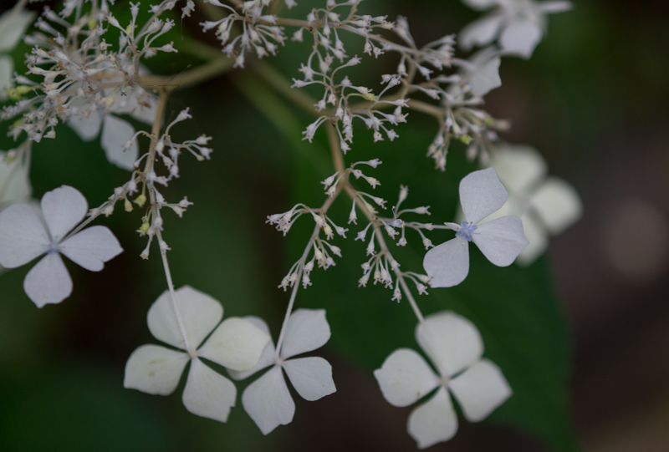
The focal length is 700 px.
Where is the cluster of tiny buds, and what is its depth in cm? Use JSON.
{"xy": [308, 266], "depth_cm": 13.6}
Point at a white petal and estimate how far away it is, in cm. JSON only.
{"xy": [190, 314], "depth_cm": 14.6}
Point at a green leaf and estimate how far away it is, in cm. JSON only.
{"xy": [479, 299], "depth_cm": 19.7}
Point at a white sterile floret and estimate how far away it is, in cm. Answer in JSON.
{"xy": [188, 341], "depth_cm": 14.5}
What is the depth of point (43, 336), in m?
0.25
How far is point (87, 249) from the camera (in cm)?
13.7
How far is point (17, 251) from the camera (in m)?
0.14
